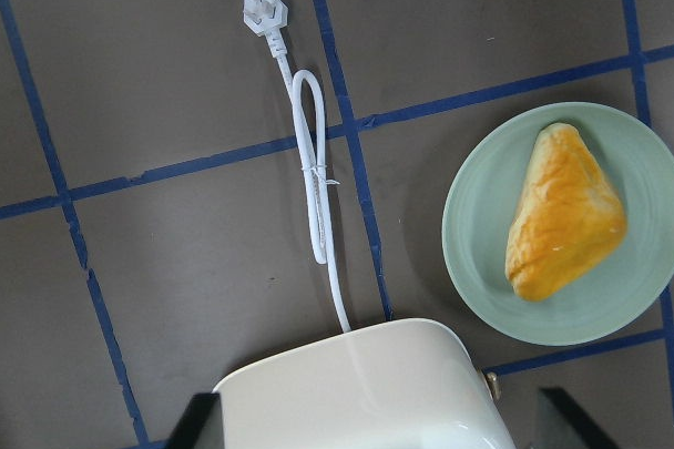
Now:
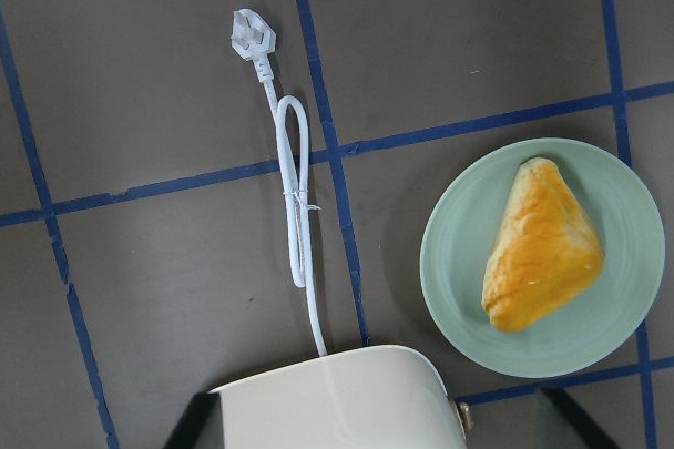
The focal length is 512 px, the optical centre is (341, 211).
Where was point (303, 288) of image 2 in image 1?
[324, 265]
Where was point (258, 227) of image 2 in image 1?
[277, 206]
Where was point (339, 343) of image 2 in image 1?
[362, 318]
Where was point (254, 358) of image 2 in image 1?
[277, 337]
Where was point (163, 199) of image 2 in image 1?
[180, 180]
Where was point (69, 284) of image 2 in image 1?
[89, 270]
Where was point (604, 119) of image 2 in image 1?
[623, 81]
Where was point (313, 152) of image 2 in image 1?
[329, 127]
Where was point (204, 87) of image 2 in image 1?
[217, 65]
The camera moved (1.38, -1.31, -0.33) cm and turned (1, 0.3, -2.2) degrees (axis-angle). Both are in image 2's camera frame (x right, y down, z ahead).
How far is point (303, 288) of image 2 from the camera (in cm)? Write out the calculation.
In image 1: (324, 265)
Lens distortion: small
Without the rotation = (324, 265) rotated by (-1, -0.3, 2.2) degrees = (319, 273)
Disparity in x = 319 - 303 = 16 px
Pixels from centre = 319 - 341 = -22 px
Depth = (focal length * move right - pixels from centre * move ahead) / disparity = (512 * 1.38 - (-22) * (-0.33)) / 16 = (706.56 - 7.26) / 16 = 699.3 / 16 = 43.7 cm
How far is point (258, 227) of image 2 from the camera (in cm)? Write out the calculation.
In image 1: (277, 206)
Lens distortion: small
Without the rotation = (277, 206) rotated by (-1, -0.3, 2.2) degrees = (274, 212)
Disparity in x = 274 - 258 = 16 px
Pixels from centre = 274 - 341 = -67 px
Depth = (focal length * move right - pixels from centre * move ahead) / disparity = (512 * 1.38 - (-67) * (-0.33)) / 16 = (706.56 - 22.11) / 16 = 684.45 / 16 = 42.8 cm
